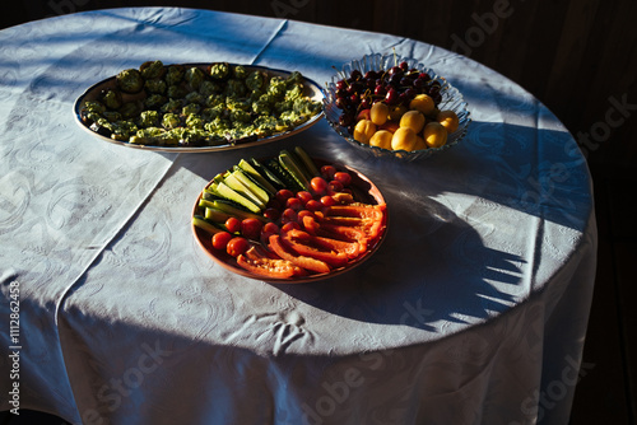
Prompt: Find the distance between the glass fruit bowl and the camera. No need to be exact.
Response: Around 4 feet.

Prompt: which is bigger between the green vegetable dish and the glass fruit bowl
Response: bigger is the green vegetable dish

Prompt: Give the depth of the green vegetable dish relative to the camera. No need to be exact.
Response: Roughly 4 feet from the viewpoint.

